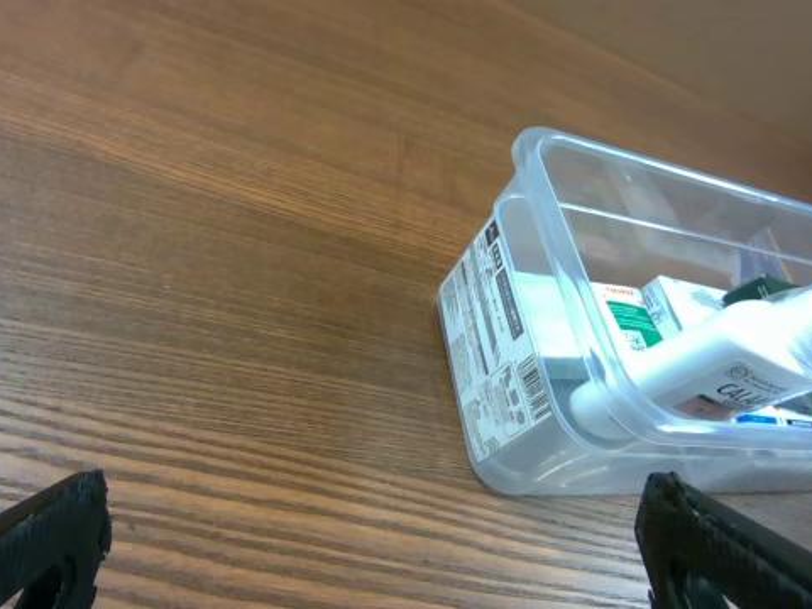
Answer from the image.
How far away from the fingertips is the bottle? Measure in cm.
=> Around 16.9cm
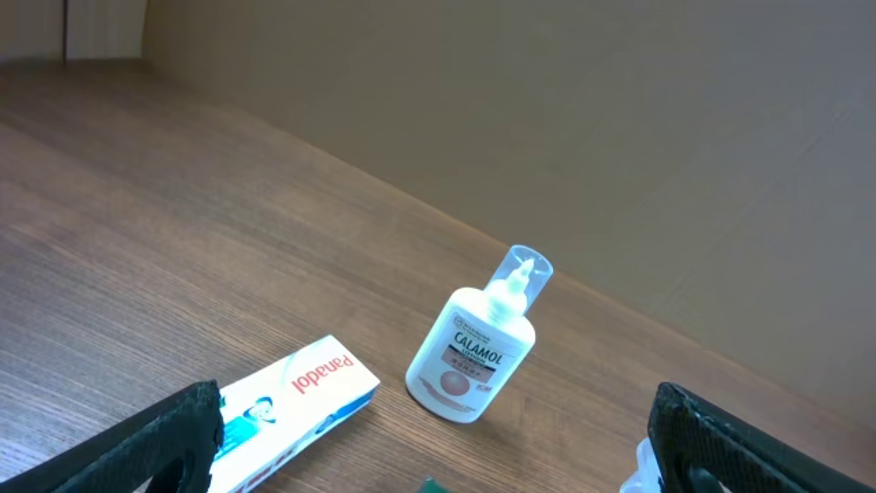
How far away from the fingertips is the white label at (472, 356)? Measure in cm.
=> Around 20.1cm
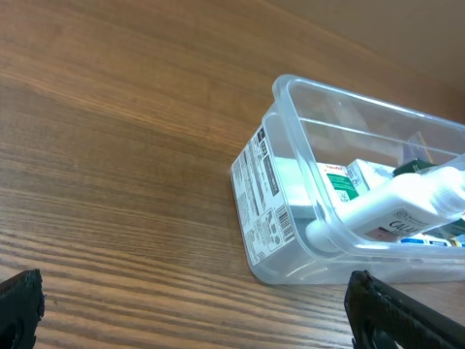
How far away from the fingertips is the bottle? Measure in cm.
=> Around 16.8cm
